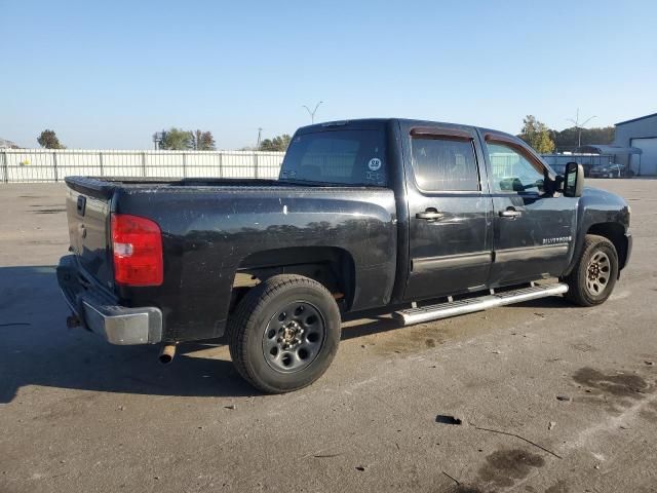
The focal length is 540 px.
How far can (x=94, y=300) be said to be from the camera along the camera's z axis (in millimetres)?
3525

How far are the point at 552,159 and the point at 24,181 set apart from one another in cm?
5253

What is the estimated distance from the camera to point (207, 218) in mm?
3361

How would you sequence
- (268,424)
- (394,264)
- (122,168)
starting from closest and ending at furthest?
(268,424), (394,264), (122,168)

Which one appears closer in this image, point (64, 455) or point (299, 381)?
point (64, 455)

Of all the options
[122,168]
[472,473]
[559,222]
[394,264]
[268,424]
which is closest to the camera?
[472,473]

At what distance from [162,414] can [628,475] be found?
107 inches

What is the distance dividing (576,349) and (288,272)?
8.78ft

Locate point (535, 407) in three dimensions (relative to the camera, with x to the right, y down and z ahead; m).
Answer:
(1.39, 1.08, 3.65)

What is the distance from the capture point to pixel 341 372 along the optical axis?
13.9 ft

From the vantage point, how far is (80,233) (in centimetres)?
418

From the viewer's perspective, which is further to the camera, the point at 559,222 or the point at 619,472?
the point at 559,222

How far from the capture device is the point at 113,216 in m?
3.19

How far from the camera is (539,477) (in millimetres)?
2846

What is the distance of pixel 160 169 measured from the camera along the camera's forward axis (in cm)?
4375

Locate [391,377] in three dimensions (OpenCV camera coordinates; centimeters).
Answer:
(48, 100, 414)

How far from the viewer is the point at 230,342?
3.65 metres

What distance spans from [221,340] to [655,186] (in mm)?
40886

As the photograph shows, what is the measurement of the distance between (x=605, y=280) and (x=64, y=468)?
222 inches

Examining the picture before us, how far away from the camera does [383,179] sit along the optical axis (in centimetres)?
435

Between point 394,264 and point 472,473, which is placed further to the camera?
point 394,264

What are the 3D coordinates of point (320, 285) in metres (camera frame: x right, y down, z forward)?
(-0.06, 0.28, 3.89)

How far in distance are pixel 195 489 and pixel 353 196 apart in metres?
2.20
